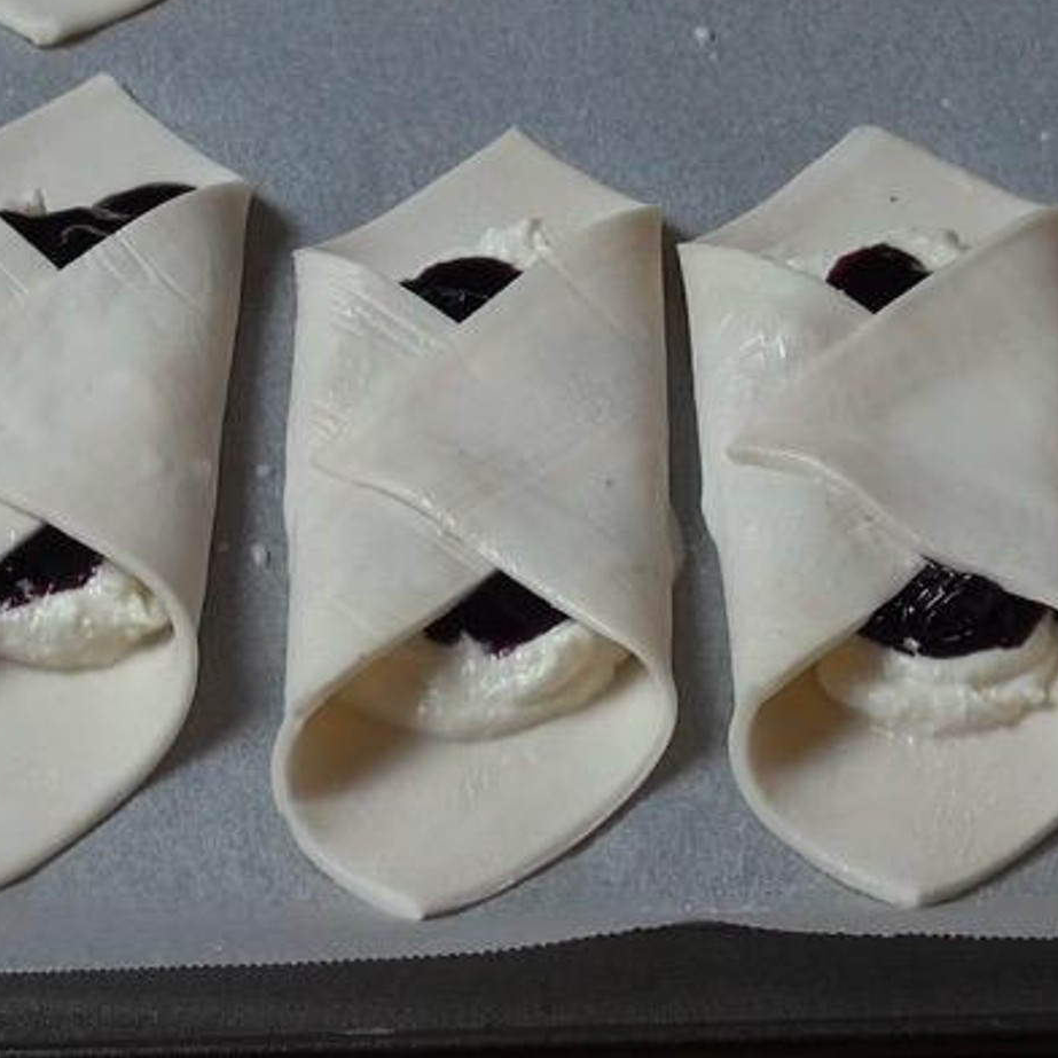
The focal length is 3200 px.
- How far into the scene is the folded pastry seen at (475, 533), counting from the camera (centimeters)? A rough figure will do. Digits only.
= 49
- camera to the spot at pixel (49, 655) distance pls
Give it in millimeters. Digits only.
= 497
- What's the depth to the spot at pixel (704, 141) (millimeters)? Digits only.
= 557
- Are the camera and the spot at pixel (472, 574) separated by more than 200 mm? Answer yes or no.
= Yes
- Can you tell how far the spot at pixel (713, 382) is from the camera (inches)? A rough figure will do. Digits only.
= 20
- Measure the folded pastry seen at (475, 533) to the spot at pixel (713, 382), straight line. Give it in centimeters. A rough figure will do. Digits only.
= 5
